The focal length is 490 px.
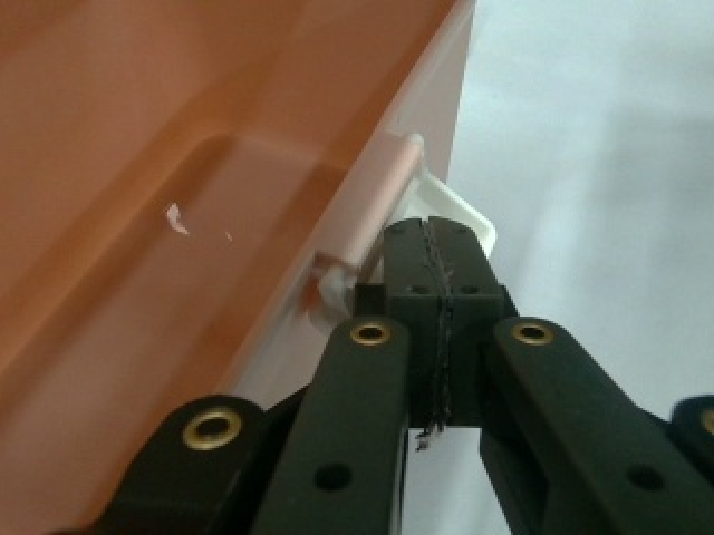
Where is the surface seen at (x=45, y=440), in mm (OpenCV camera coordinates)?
(-124, 69, 202)

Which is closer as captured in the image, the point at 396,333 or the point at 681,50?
the point at 396,333

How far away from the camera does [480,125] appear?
27.8 centimetres

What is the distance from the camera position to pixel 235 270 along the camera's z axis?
23.8 cm

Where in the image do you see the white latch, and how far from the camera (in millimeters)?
[460, 210], 104 millimeters

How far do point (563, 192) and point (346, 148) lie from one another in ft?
0.383

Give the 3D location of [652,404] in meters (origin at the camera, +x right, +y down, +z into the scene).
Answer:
(0.122, 0.057, 0.190)

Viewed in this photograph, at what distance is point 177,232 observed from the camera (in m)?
0.251

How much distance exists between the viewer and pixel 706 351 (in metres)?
0.200

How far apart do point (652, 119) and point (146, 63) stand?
0.277m

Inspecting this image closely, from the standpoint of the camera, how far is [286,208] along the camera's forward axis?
255mm

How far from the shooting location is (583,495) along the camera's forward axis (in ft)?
0.157

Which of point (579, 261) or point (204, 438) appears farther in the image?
point (579, 261)

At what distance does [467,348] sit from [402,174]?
1.28 inches

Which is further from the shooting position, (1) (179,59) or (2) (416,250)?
(1) (179,59)

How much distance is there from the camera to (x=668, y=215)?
0.779 feet

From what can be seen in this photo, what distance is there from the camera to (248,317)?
224 mm

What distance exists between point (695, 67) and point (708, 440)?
1.087 ft
